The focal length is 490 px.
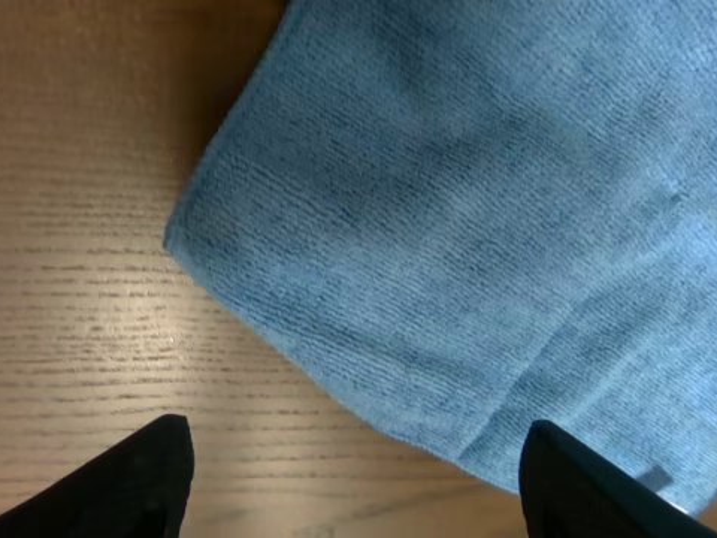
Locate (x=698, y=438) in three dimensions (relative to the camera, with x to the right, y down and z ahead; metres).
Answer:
(0.166, 0.083, 0.236)

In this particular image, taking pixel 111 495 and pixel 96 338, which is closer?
pixel 111 495

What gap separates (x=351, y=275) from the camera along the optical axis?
0.156 meters

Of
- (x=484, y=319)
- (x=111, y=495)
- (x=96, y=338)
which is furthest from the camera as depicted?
(x=484, y=319)

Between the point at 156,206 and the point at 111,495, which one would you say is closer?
the point at 111,495

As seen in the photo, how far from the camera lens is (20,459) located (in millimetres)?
167

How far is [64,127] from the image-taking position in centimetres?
13.8

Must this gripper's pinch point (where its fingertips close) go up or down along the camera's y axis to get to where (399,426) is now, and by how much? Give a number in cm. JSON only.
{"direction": "down", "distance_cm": 2.7}

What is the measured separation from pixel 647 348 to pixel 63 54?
239mm

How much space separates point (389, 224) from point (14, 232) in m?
0.114

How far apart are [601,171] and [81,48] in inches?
6.57

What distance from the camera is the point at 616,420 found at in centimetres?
22.0

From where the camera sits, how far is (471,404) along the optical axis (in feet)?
0.638

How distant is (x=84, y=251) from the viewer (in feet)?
0.492

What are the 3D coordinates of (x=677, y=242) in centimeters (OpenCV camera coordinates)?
(12.5, -1.0, 19.1)

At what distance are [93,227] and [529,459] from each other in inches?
5.38

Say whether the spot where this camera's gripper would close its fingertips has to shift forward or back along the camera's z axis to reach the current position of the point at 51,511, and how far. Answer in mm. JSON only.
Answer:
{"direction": "back", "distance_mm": 37}

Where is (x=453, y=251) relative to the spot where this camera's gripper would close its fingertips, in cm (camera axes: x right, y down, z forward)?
(3.4, -4.0, 6.8)

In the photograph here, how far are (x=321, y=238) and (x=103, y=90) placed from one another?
0.247 feet

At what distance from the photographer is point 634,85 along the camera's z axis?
0.527 feet

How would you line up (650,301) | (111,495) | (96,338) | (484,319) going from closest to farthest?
(111,495) → (96,338) → (484,319) → (650,301)

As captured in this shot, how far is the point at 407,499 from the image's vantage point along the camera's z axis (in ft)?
0.694

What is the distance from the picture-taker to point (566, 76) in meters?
0.155

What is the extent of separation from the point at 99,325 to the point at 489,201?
0.135 m

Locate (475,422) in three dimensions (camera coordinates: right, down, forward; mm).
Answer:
(48, 63, 199)

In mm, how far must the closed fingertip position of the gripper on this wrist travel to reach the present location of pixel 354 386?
75

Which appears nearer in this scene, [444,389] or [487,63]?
[487,63]
